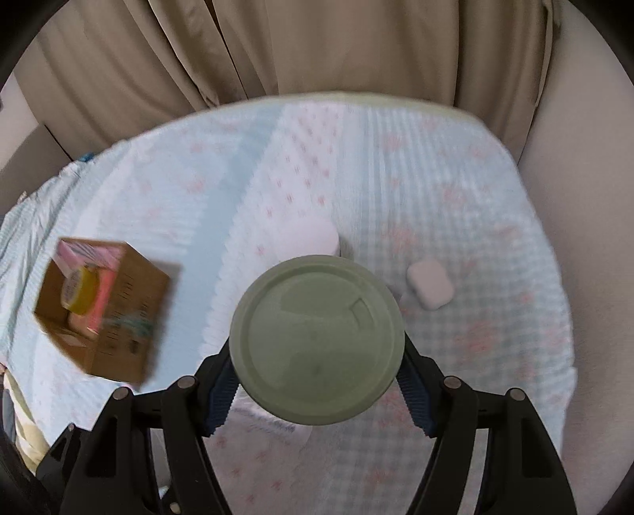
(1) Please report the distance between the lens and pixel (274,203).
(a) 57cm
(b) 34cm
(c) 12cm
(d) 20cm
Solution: b
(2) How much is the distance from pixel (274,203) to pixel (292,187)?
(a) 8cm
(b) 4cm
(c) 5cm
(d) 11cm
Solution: b
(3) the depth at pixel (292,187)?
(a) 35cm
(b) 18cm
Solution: a
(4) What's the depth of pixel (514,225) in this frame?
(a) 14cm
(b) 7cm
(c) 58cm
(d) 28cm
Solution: d
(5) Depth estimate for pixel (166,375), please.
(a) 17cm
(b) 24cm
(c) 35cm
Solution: b
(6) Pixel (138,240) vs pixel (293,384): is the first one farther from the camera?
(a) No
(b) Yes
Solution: b
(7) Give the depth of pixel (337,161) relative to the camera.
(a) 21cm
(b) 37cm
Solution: b
